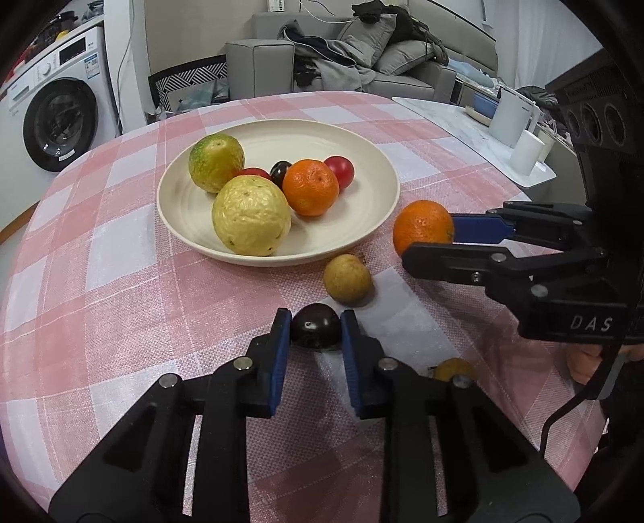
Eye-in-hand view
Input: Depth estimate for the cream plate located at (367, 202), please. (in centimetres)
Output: 19.8 cm
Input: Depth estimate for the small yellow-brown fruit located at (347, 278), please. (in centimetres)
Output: 12.8 cm
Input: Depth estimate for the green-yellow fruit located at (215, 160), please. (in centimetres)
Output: 16.0 cm
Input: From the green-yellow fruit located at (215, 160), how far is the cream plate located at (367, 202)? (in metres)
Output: 0.123 m
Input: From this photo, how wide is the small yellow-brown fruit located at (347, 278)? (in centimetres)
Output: 2.5 cm
